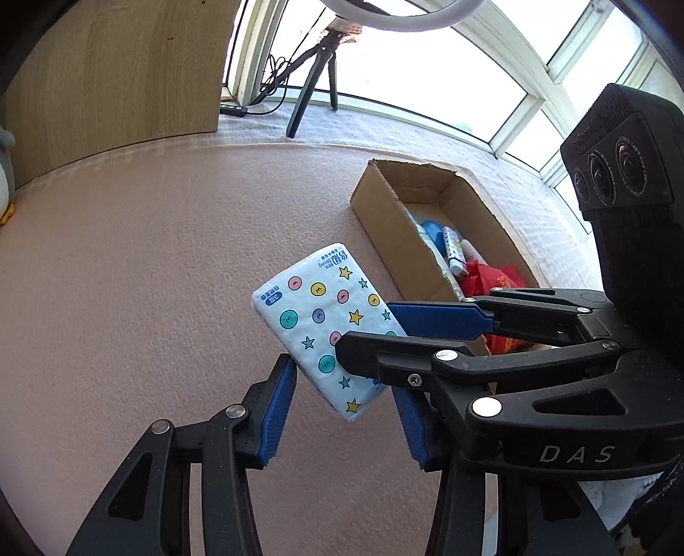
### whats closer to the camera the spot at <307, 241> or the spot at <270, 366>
spot at <270, 366>

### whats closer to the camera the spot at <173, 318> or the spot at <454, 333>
spot at <454, 333>

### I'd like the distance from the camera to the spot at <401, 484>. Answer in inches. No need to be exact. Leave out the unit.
6

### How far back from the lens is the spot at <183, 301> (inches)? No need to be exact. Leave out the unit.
7

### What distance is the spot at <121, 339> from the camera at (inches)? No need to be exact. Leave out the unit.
6

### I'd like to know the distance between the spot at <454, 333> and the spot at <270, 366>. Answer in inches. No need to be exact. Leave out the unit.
5

